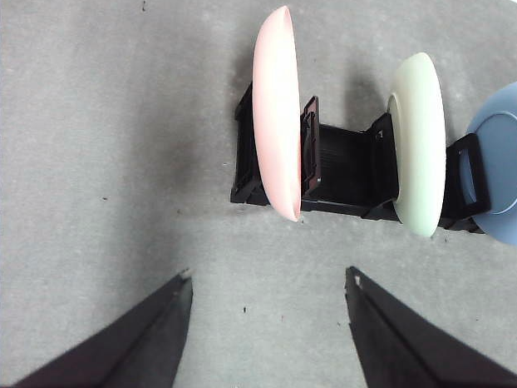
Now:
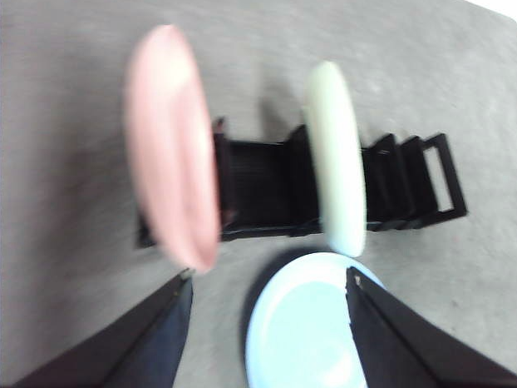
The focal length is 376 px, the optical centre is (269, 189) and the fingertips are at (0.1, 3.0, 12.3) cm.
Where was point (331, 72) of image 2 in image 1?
[425, 61]
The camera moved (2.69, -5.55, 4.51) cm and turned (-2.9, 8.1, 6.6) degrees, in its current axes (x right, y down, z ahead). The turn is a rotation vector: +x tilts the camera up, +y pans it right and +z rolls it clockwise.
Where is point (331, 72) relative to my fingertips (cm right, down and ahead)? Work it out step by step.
Match in image 1: (425, 61)
Lens distortion: small
Without the rotation = (425, 61) rotated by (2.9, -8.1, -6.6) degrees = (352, 32)
Shift in y = 32 - 72 = -40 px
Pixels from centre = 32 - 189 = -157 px
Depth = (focal length × move down - pixels from centre × move ahead) / shift = (376 × (-5.55) - (-157) × 4.51) / (-40) = (-2086.8 - (-708.07)) / (-40) = -1378.73 / (-40) = 34.5 cm
Right of the camera = (x - centre x) × depth / focal length = (331 - 269) × 34.5 / 376 = 5.7 cm
Down from the camera = (y - centre y) × depth / focal length = (72 - 189) × 34.5 / 376 = -10.7 cm
Offset = (right, down, depth) - fingertips = (5.7, -10.7, 34.5) - (0.1, 3.0, 12.3) = (5.6, -13.7, 22.2) cm
Between the fingers? no
